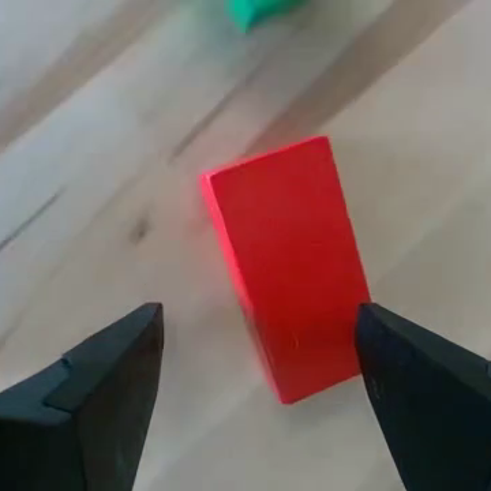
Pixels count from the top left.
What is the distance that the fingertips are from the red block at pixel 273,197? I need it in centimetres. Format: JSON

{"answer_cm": 3}

